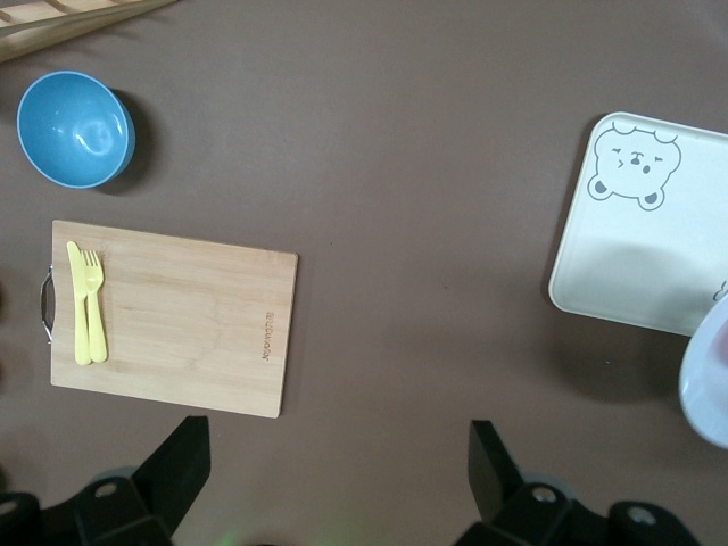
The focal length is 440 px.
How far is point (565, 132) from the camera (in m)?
0.570
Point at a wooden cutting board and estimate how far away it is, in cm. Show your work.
Pixel: (171, 319)
Endpoints: (55, 303), (289, 336)
Size in pixels = √((289 − 55)² + (336 − 303)²) = 236 px
Physical size ≈ 32.8 cm
Distance from the camera = focal length × physical size / size in pixels = 440 × 32.8 / 236 = 61.2 cm
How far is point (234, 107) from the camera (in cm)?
56.8
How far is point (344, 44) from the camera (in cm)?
55.4
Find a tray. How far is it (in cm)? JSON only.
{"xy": [648, 228], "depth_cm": 58.6}
